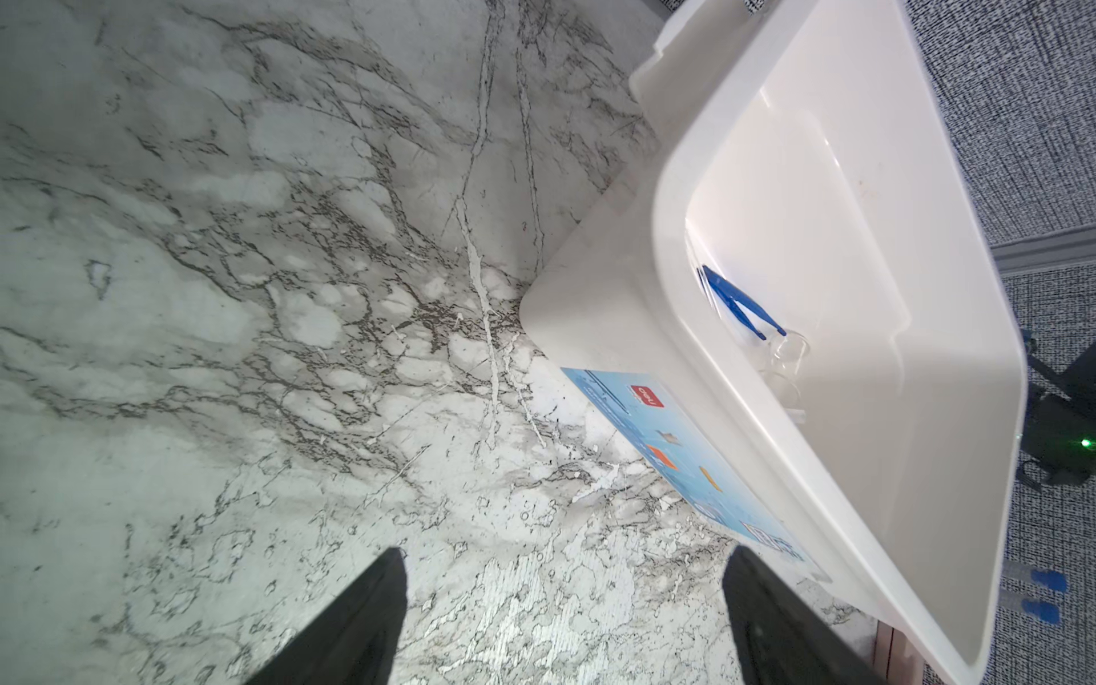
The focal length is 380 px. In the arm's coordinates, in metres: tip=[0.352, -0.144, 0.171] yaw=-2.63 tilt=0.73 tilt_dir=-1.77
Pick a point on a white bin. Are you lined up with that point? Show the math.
White bin: at (801, 184)
Spot straight below the gripper: (423, 457)
Error right in the picture ~ 0.238 m
Error up in the picture ~ 0.176 m
Picture right, in the arm's axes = (cos(yaw), sin(yaw)) = (cos(-2.63), sin(-2.63)) = (-0.872, -0.490)
Picture up, in the arm's axes = (-sin(yaw), cos(yaw)) = (0.490, -0.872)
Move = error right * picture right + error up * picture up = 0.238 * (-0.872, -0.490) + 0.176 * (0.490, -0.872) = (-0.121, -0.270) m
Goal = tip + move = (0.352, -0.144) + (-0.121, -0.270) = (0.231, -0.414) m
Distance to move = sqrt((-0.121)**2 + (-0.270)**2) = 0.296 m
Lined up (within 0.02 m)? 0.296 >= 0.02, so no
